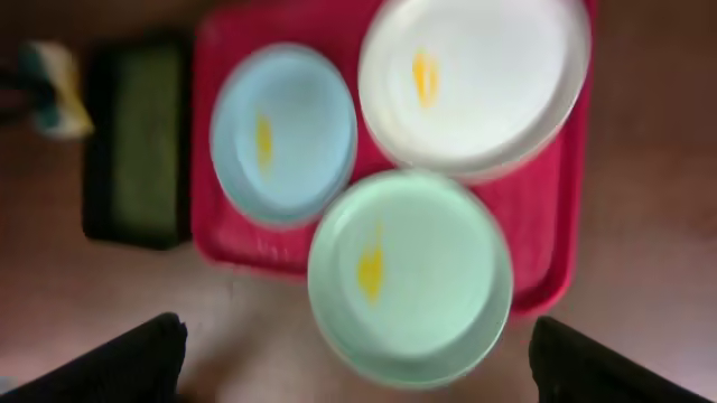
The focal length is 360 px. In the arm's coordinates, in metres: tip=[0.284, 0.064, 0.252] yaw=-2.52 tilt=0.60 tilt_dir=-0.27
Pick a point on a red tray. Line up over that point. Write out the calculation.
Red tray: at (549, 240)
Going straight down, the gripper lands at: (468, 246)
Offset right in the image: about 0.066 m
Offset up in the image: about 0.007 m
Image right, in the arm's axes = (cos(yaw), sin(yaw)) = (cos(-2.52), sin(-2.52)) = (-0.813, -0.582)
Image up, in the arm's axes = (-sin(yaw), cos(yaw)) = (0.582, -0.813)
Move = offset right * image right + offset up * image up = 0.066 * (-0.813, -0.582) + 0.007 * (0.582, -0.813) = (-0.050, -0.044) m
New position = tip + move = (0.284, 0.064) + (-0.050, -0.044) = (0.234, 0.020) m
Length of the move = sqrt((-0.050)^2 + (-0.044)^2) = 0.067 m
Already lined up (within 0.02 m)? 0.067 >= 0.02, so no
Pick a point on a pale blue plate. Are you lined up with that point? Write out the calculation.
Pale blue plate: at (282, 133)
Going straight down, the gripper lands at: (468, 246)
Offset right in the image: about -0.205 m
Offset up in the image: about 0.120 m
Image right, in the arm's axes = (cos(yaw), sin(yaw)) = (cos(-2.52), sin(-2.52)) = (-0.813, -0.582)
Image up, in the arm's axes = (-sin(yaw), cos(yaw)) = (0.582, -0.813)
Move = offset right * image right + offset up * image up = -0.205 * (-0.813, -0.582) + 0.120 * (0.582, -0.813) = (0.237, 0.022) m
New position = tip + move = (0.284, 0.064) + (0.237, 0.022) = (0.521, 0.086) m
Length of the move = sqrt(0.237^2 + 0.022^2) = 0.238 m
Lined up (within 0.02 m)? 0.238 >= 0.02, so no
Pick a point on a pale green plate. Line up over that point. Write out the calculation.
Pale green plate: at (409, 274)
Going straight down, the gripper lands at: (468, 246)
Offset right in the image: about -0.053 m
Offset up in the image: about -0.029 m
Image right, in the arm's axes = (cos(yaw), sin(yaw)) = (cos(-2.52), sin(-2.52)) = (-0.813, -0.582)
Image up, in the arm's axes = (-sin(yaw), cos(yaw)) = (0.582, -0.813)
Move = offset right * image right + offset up * image up = -0.053 * (-0.813, -0.582) + (-0.029) * (0.582, -0.813) = (0.026, 0.054) m
New position = tip + move = (0.284, 0.064) + (0.026, 0.054) = (0.310, 0.118) m
Length of the move = sqrt(0.026^2 + 0.054^2) = 0.060 m
Already lined up (within 0.02 m)? 0.060 >= 0.02, so no
